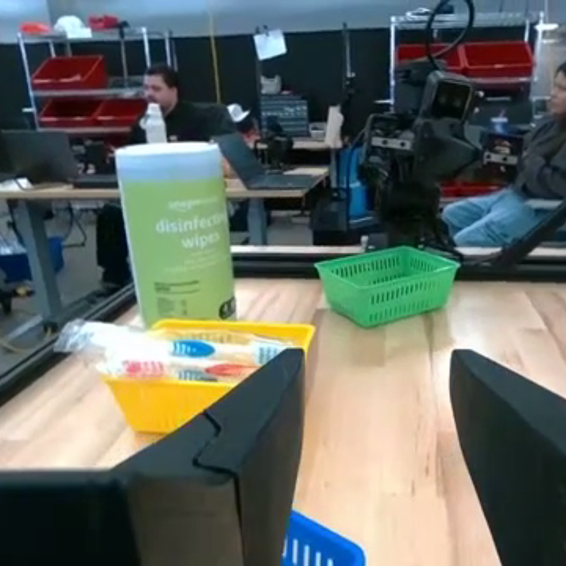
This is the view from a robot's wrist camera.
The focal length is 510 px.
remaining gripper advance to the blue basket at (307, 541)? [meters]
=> 0.090 m
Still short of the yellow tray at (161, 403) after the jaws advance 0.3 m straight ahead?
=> no
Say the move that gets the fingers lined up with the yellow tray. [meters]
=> left by 0.152 m, down by 0.174 m
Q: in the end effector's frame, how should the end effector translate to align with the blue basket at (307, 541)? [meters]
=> left by 0.023 m, down by 0.141 m
